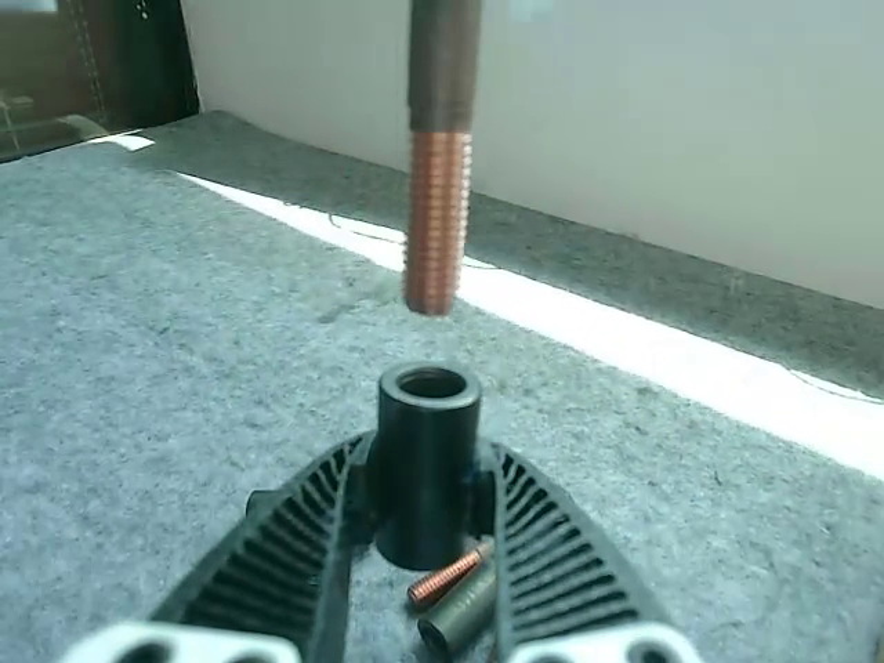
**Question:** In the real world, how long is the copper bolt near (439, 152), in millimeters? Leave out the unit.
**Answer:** 29

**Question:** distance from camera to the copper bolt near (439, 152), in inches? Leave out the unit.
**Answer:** 4

